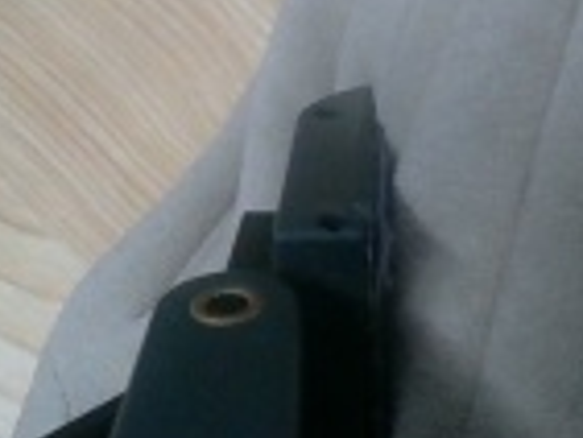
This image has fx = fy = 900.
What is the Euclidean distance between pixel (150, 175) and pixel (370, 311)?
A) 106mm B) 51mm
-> A
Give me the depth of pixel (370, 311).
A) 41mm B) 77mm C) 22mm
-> B
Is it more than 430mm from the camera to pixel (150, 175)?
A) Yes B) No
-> B
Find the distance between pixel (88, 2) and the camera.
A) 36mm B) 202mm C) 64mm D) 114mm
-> B
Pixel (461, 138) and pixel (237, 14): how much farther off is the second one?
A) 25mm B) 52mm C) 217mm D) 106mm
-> D
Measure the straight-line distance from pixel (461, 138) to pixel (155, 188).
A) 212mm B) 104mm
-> B
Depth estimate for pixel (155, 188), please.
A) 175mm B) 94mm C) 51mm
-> A
